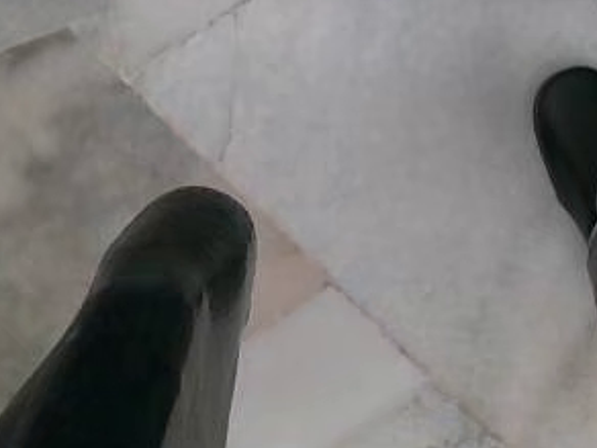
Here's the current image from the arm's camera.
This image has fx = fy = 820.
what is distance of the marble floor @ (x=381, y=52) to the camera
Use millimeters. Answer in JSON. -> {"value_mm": 600}
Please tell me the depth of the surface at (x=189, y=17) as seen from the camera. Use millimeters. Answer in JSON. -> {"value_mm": 620}
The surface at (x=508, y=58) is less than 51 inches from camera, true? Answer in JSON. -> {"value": true}
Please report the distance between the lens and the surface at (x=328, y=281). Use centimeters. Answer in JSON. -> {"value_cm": 64.5}
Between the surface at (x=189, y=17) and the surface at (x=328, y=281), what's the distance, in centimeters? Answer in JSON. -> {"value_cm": 22.7}
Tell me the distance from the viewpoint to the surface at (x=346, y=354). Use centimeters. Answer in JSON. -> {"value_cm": 65.6}
